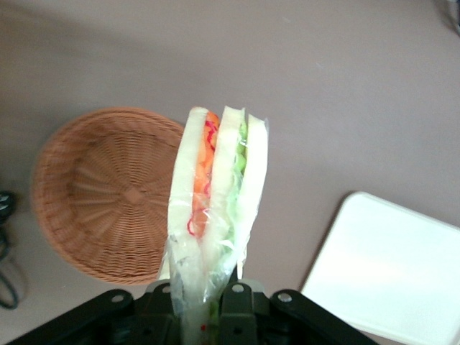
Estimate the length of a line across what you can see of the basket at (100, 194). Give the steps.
True size ≈ 27.6 cm
Opposite edges: (88, 274), (115, 108)
Size in the image = sqrt((115 - 88)^2 + (274 - 108)^2) = 168 px
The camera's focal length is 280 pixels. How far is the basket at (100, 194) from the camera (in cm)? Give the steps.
Distance from the camera = focal length * true size / size in the image = 280 * 27.6 / 168 = 46.0 cm
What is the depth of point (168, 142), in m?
0.461
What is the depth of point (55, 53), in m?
0.443
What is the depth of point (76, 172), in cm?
46.8
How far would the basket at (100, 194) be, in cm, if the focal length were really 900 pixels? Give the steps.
Distance from the camera = focal length * true size / size in the image = 900 * 27.6 / 168 = 147.9 cm
